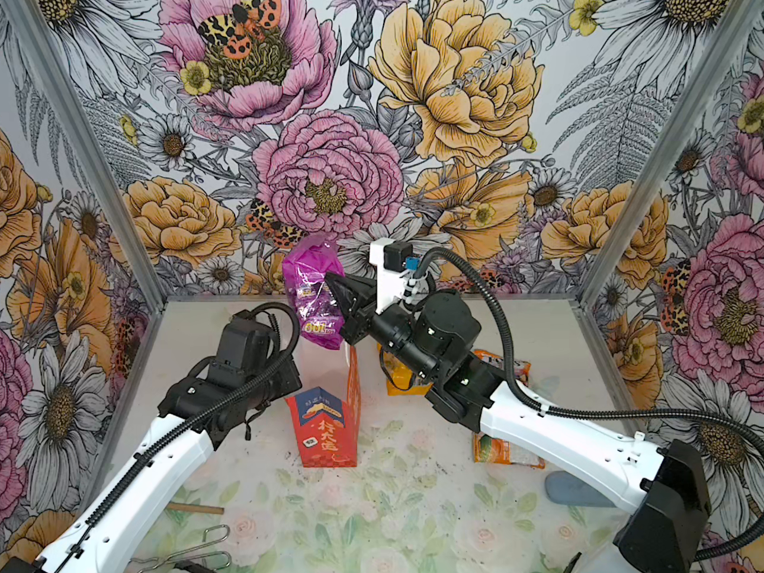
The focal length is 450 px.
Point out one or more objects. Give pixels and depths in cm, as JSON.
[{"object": "metal wire tongs", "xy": [172, 557], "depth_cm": 81.4}, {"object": "wooden toy mallet", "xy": [173, 506], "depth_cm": 86.3}]
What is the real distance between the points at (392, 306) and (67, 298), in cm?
68.6
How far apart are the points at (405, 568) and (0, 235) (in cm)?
87.9
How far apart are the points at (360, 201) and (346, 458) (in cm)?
57.9
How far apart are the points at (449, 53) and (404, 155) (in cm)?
20.5
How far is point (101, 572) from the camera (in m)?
0.403
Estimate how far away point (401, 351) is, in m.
0.587
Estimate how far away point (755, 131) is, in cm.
75.8
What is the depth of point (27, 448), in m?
0.779
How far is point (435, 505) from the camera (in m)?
0.879
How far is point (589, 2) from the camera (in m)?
0.767
